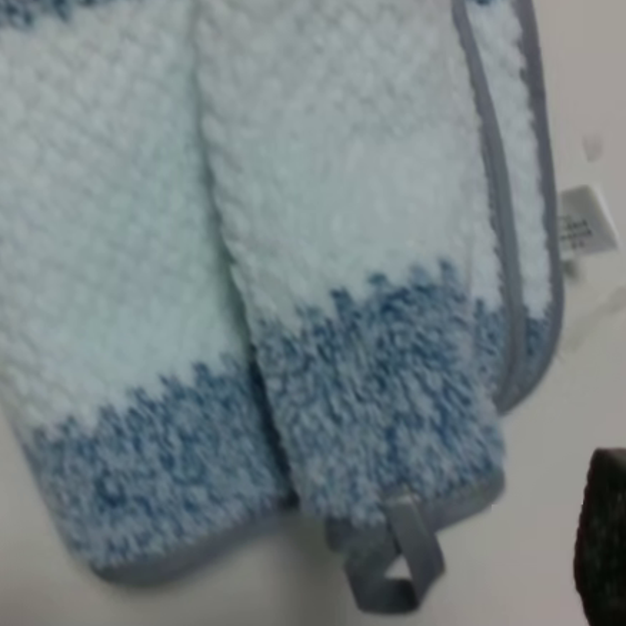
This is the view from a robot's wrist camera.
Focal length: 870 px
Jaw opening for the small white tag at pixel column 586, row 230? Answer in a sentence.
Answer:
In reality, the small white tag at pixel column 586, row 230 is 1.5 cm wide.
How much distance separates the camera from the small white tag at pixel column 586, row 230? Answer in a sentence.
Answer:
The small white tag at pixel column 586, row 230 appears at a camera distance of 25.4 cm.
